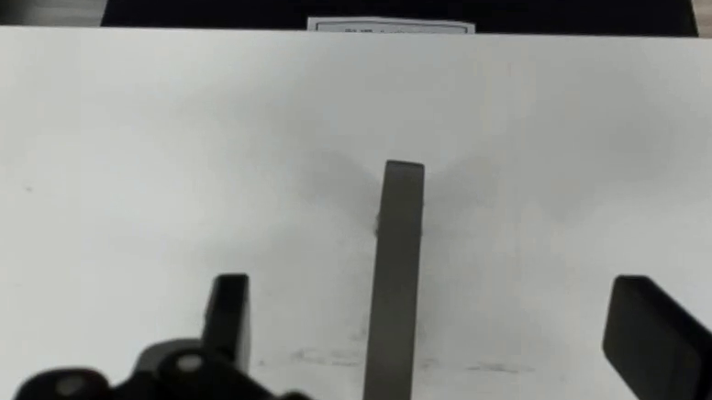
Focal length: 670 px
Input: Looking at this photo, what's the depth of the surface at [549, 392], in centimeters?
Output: 20.8 cm.
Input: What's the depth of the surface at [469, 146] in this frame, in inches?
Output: 9.5 in.
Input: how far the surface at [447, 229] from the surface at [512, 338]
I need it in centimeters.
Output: 4.1 cm.
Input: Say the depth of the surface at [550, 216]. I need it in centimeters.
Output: 23.2 cm.
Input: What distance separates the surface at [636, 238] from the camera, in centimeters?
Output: 23.0 cm.
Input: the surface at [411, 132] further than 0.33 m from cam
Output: No.
